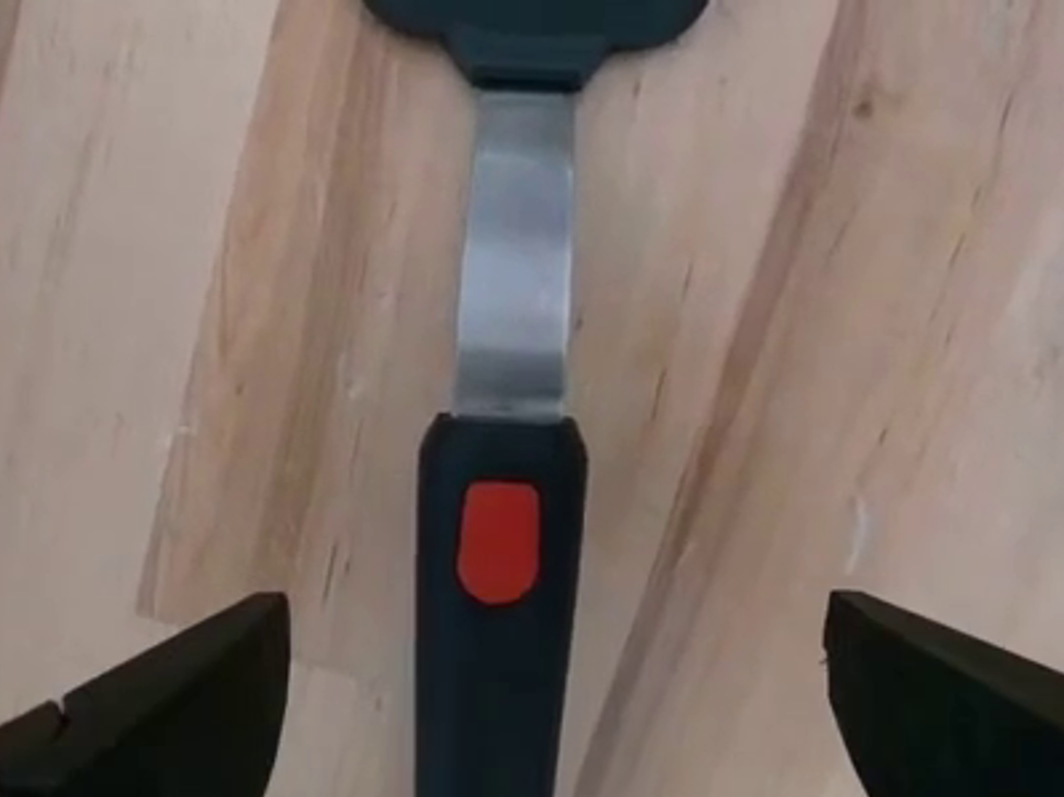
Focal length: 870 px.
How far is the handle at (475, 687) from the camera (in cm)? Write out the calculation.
Real span ≈ 2.4 cm
Opposite edges: (416, 686), (562, 690)
Span in pixels = √((562 - 416)² + (690 - 686)²) = 146 px
Depth = focal length × real span / span in pixels = 870 × 2.4 / 146 = 14.3 cm
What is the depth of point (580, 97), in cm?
14.9
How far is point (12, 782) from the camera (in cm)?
6.2
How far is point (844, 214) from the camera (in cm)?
15.1
